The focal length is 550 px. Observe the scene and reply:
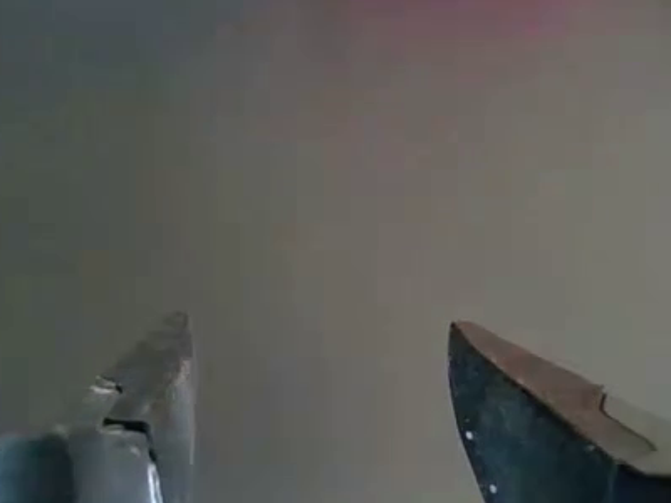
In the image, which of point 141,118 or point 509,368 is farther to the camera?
point 141,118

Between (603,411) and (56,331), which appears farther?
(56,331)

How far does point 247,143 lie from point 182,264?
70 millimetres

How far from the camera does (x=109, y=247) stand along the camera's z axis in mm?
252

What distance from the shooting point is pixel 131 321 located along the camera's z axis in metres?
0.245

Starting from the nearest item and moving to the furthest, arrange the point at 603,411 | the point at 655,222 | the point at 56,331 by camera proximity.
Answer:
the point at 603,411
the point at 56,331
the point at 655,222

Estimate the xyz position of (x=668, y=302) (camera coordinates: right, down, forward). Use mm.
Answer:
(170, 26, 291)

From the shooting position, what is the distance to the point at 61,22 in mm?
278

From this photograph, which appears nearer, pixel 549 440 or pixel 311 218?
pixel 549 440

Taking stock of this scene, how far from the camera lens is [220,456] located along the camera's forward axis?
237 mm

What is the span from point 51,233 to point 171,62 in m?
0.108

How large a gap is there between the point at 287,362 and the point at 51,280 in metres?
0.116

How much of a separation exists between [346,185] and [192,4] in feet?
0.431

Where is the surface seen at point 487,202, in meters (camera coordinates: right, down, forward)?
(0.078, -0.026, 0.290)

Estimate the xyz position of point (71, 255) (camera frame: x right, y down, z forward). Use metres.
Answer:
(-0.124, 0.002, 0.248)

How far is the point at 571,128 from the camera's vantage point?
310 millimetres

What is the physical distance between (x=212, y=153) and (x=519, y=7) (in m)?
0.199

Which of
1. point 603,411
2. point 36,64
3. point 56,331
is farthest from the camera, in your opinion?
point 36,64

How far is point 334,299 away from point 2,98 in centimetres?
19.4

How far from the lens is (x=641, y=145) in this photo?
31.4cm

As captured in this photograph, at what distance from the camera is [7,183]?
25.2 centimetres

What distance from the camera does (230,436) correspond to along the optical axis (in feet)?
0.786

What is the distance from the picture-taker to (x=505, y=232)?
287 millimetres
